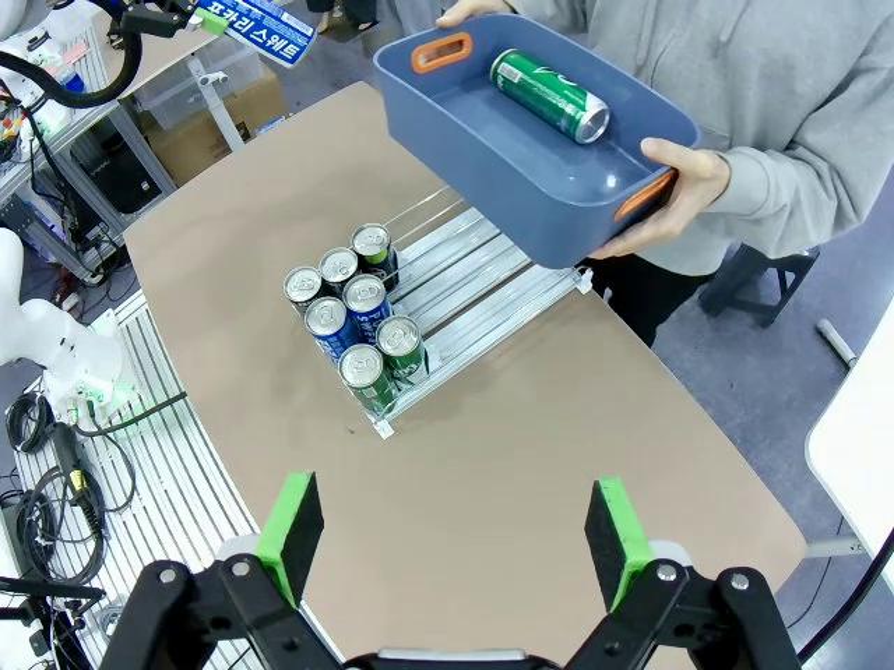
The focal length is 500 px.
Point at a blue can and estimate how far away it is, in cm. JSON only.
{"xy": [365, 296], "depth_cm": 59.5}
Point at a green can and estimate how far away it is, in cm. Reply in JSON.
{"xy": [563, 103], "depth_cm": 47.4}
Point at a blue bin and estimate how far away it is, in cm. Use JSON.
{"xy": [556, 212], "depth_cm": 39.2}
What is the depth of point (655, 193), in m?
0.421
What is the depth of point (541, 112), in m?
0.502
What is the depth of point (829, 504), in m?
1.395
